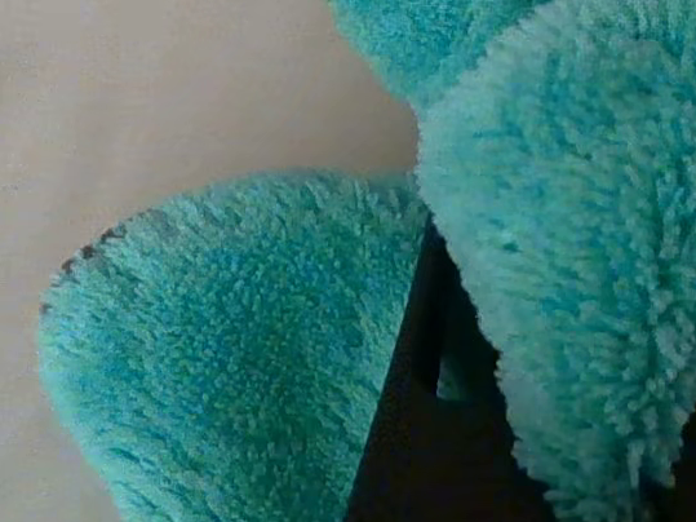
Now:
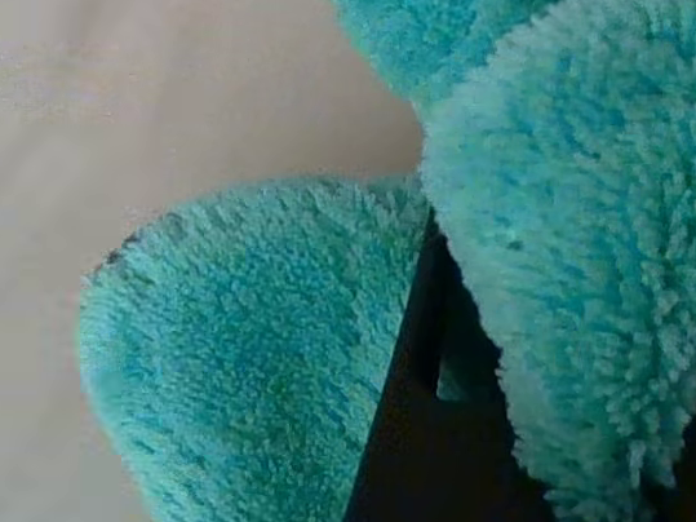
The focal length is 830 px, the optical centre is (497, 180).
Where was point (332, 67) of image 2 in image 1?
[211, 136]
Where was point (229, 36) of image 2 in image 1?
[95, 103]
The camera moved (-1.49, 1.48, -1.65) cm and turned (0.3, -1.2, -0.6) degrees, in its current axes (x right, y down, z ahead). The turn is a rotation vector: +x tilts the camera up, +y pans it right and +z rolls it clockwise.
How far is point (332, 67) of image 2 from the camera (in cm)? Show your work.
Match in image 1: (211, 136)
Lens distortion: small
Without the rotation = (211, 136) rotated by (-0.3, 1.2, 0.6) degrees = (231, 138)
Disparity in x = 231 − 332 = -101 px
Pixels from centre = 231 − 497 = -266 px
Depth = (focal length × move right − pixels from centre × move ahead) ÷ disparity = (830 × (-1.49) − (-266) × (-1.65)) ÷ (-101) = (-1236.7 − 438.9) ÷ (-101) = -1675.6 ÷ (-101) = 16.6 cm
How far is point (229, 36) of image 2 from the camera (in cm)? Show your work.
Match in image 1: (95, 103)
Lens distortion: small
Without the rotation = (95, 103) rotated by (-0.3, 1.2, 0.6) degrees = (117, 104)
Disparity in x = 117 − 229 = -112 px
Pixels from centre = 117 − 497 = -380 px
Depth = (focal length × move right − pixels from centre × move ahead) ÷ disparity = (830 × (-1.49) − (-380) × (-1.65)) ÷ (-112) = (-1236.7 − 627) ÷ (-112) = -1863.7 ÷ (-112) = 16.6 cm
